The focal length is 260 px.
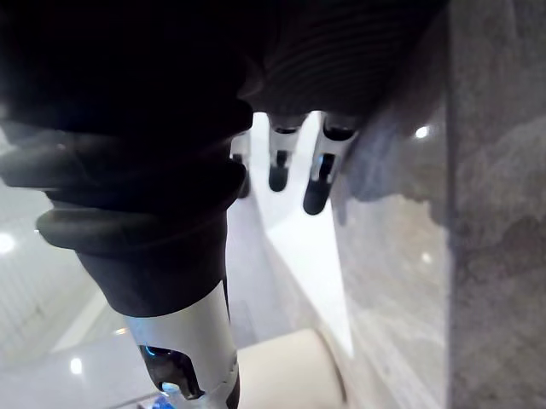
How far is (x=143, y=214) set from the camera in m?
0.060

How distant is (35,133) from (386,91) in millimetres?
121

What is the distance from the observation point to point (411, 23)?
0.060 m

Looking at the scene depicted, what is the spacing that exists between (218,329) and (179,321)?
0.70 inches

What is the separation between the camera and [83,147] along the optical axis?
4.9 cm

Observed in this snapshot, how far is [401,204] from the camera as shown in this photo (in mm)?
124

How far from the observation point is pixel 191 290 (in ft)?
0.261

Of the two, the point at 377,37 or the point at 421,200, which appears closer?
the point at 377,37

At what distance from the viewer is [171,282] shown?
0.075 metres

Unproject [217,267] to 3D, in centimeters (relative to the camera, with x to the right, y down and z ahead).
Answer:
(-1.6, 1.7, 8.4)

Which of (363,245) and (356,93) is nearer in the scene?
(356,93)

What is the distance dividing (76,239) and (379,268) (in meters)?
0.152

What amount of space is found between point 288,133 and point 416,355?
0.461ft

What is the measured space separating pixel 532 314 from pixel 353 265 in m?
0.097

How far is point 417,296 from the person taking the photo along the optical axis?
0.432ft

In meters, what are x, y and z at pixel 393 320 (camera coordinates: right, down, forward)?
(0.078, 0.065, 0.157)

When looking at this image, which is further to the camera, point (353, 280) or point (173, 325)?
point (353, 280)

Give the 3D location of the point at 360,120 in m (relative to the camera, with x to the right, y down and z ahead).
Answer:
(0.039, -0.039, 0.106)

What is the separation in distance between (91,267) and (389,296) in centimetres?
15.2

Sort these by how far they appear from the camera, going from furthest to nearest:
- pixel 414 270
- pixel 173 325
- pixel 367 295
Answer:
pixel 367 295 > pixel 414 270 > pixel 173 325

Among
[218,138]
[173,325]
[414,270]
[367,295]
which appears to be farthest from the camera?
[367,295]

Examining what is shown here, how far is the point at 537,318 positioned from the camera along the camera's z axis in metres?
0.110

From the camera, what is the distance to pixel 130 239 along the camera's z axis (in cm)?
6.1
